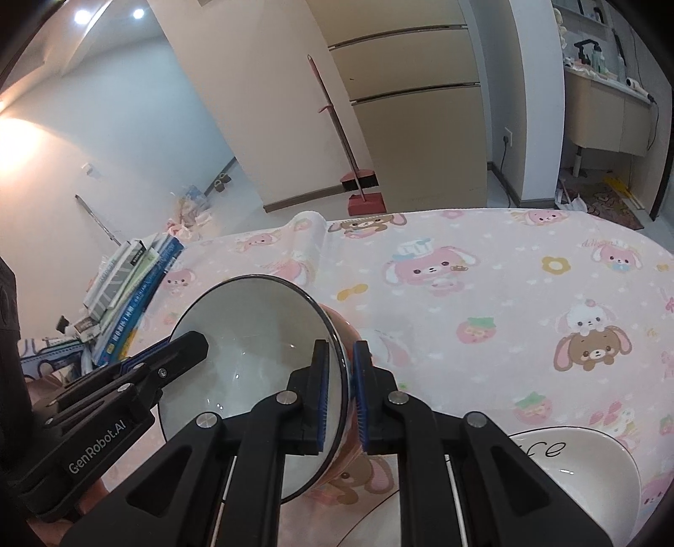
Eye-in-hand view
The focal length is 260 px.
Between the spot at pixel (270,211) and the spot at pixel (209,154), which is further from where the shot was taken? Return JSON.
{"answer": "spot at pixel (209,154)"}
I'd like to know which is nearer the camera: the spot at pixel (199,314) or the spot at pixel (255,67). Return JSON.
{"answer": "spot at pixel (199,314)"}
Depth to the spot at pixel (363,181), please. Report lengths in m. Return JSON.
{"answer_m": 1.353}
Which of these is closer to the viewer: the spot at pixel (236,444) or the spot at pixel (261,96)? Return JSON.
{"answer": "spot at pixel (236,444)"}
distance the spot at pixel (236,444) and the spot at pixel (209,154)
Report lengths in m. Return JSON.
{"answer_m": 3.522}
